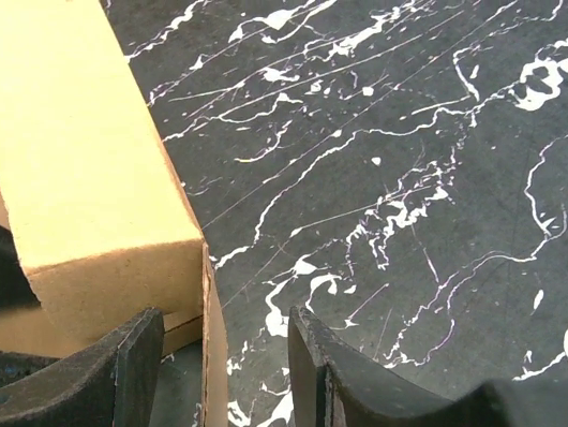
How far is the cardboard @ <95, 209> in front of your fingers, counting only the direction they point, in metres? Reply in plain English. The remaining forward travel before the fingers are even with the cardboard @ <95, 209> is 0.016 metres.
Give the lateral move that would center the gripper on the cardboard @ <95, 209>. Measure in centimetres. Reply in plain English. Lining my fingers up with the cardboard @ <95, 209> takes a sideways move of 3.5 centimetres to the left.
